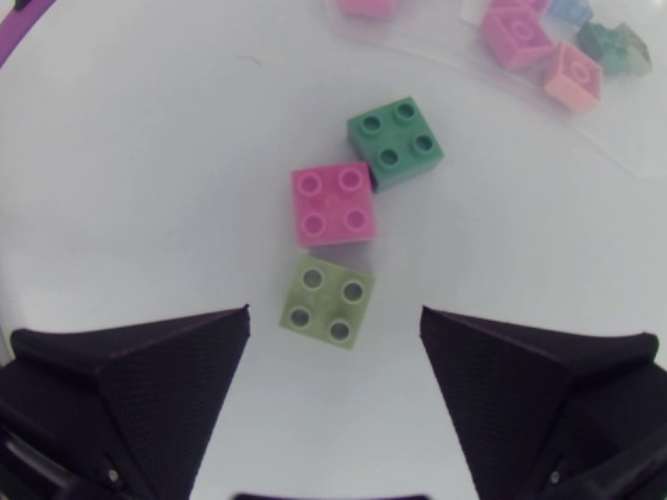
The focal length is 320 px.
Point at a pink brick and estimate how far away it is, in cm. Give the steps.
Position in the image: (334, 204)
Edge pixels: (292, 207), (371, 202)
Apparent span = sqrt((371 - 292)**2 + (207 - 202)**2) = 79 px
Actual span ~ 3.1 cm
Distance = focal length * actual span / apparent span = 320 * 3.1 / 79 = 12.6 cm
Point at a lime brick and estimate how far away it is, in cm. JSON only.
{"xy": [328, 300], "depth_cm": 12.1}
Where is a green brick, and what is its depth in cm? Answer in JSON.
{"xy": [396, 142], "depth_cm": 12.6}
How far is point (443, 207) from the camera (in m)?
0.141
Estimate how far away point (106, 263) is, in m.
0.145
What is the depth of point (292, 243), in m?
0.142
